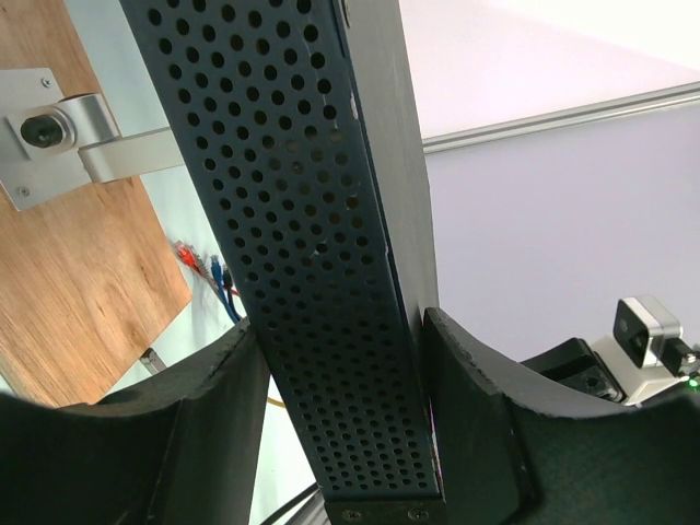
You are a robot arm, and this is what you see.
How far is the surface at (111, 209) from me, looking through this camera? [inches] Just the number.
16.3
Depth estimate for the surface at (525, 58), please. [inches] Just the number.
31.9
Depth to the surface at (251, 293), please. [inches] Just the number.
4.4
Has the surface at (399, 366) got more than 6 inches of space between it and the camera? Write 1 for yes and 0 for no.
0
